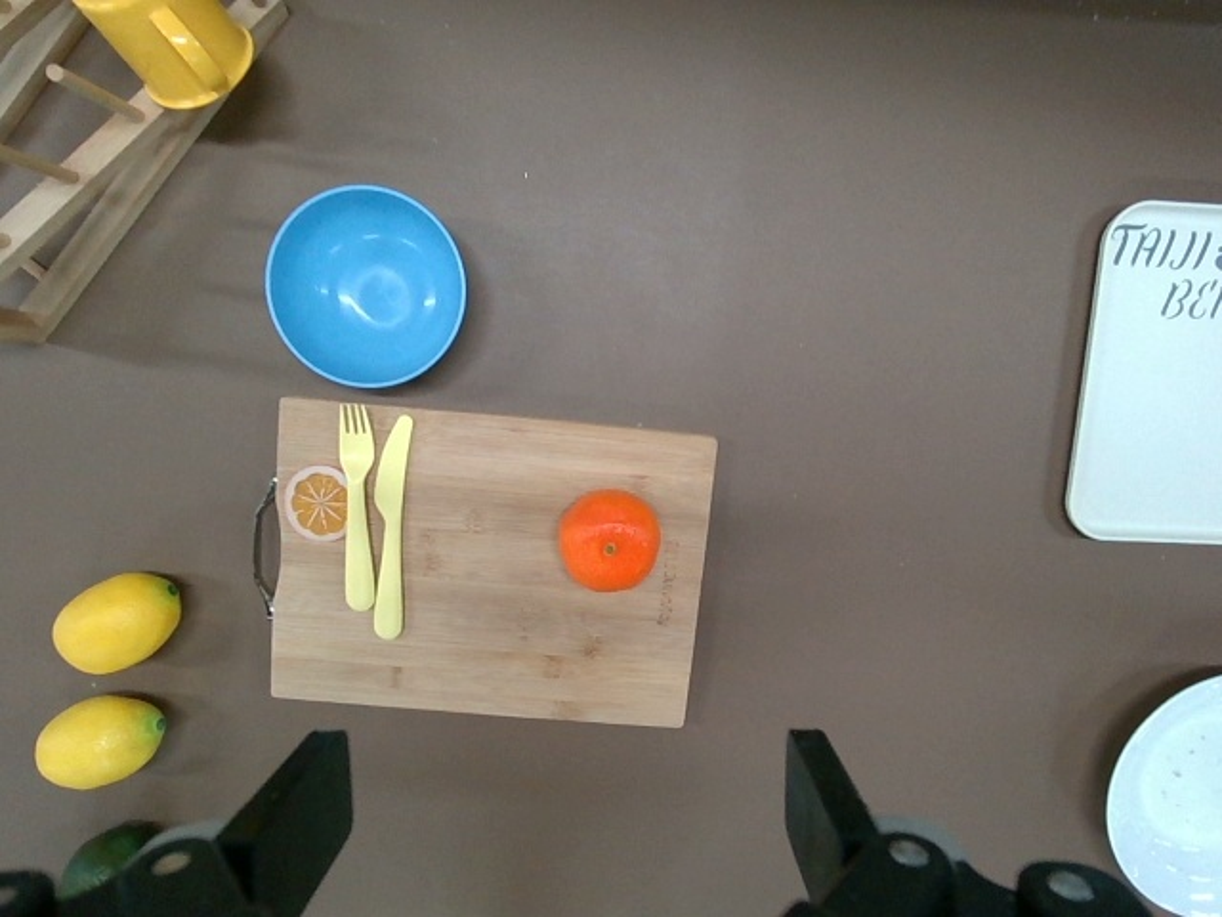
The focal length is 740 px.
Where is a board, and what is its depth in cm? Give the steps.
Position in the image: (495, 562)
Edge pixels: (282, 547), (700, 584)
Size in pixels = sqrt((700 - 282)**2 + (584 - 547)**2) = 420 px
Actual size ~ 32.2 cm
Depth = focal length * actual size / size in pixels = 740 * 32.2 / 420 = 56.7 cm
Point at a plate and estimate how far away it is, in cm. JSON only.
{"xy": [1171, 799], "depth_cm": 64.0}
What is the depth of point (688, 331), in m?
0.565
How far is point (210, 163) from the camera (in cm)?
53.0
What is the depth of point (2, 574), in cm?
56.6
